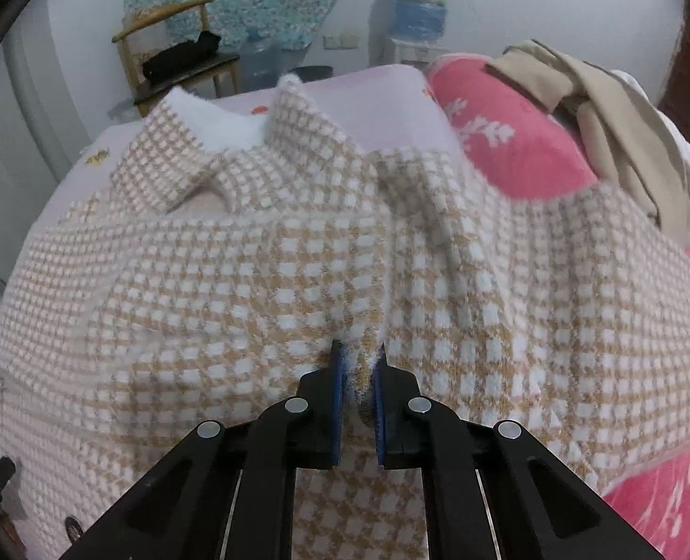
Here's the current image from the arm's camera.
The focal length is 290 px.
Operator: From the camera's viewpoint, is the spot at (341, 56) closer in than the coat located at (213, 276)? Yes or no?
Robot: No.
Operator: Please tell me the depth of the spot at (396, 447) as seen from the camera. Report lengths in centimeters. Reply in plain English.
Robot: Roughly 6.2 centimetres from the viewpoint.
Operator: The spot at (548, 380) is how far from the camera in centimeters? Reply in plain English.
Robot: That's 8.8 centimetres.
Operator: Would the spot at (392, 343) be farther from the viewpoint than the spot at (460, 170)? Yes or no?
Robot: No.
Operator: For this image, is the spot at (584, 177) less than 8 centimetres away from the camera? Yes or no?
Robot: No.
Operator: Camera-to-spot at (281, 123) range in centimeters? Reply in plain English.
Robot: Around 20.6 centimetres.
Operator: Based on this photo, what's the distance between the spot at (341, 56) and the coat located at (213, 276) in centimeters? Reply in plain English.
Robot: Around 158.0 centimetres.
